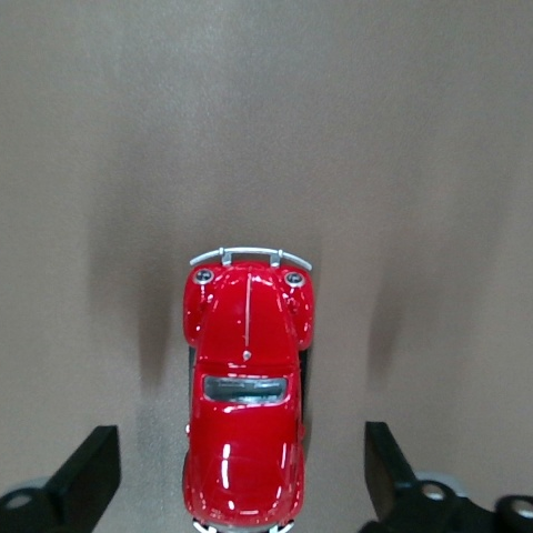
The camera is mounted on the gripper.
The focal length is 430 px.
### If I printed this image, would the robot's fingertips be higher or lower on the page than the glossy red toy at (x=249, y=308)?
lower

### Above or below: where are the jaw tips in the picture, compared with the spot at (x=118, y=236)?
below

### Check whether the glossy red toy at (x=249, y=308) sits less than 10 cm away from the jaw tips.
yes

